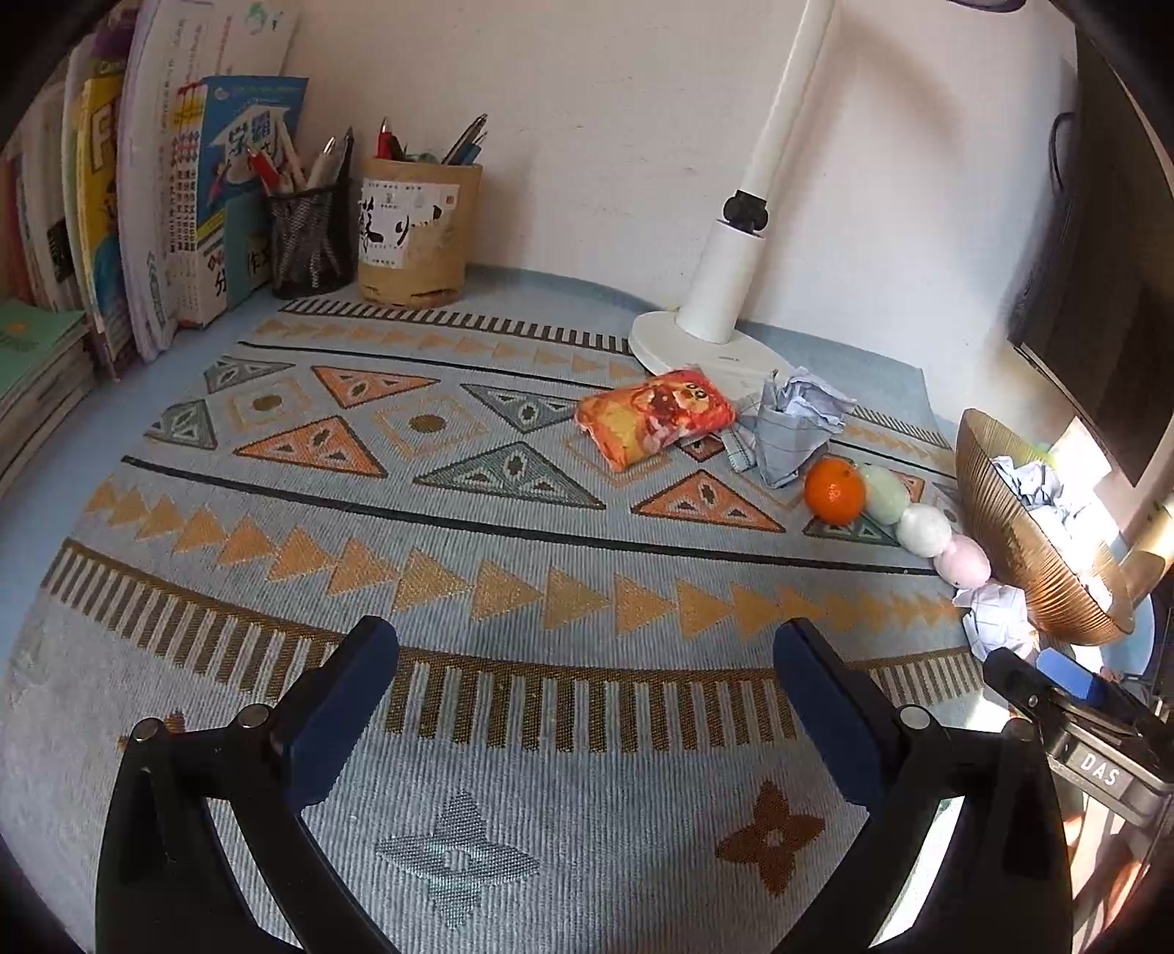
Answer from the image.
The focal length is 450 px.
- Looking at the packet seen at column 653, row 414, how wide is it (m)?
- about 0.037 meters
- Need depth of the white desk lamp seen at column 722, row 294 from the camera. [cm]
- about 32.3 centimeters
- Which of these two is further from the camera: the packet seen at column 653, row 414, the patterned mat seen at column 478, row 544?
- the packet
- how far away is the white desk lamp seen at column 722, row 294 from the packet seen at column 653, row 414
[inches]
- about 6.7 inches
